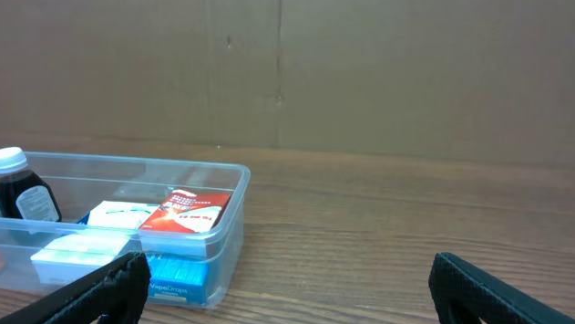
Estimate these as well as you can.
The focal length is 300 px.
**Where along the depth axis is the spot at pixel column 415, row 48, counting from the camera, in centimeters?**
54.0 cm

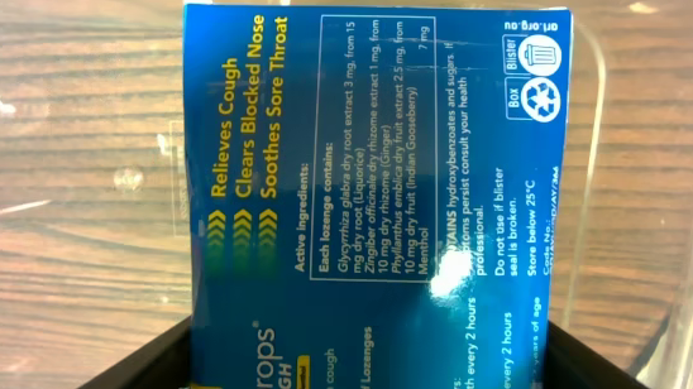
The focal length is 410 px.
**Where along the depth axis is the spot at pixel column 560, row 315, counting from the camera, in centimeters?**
18.4 cm

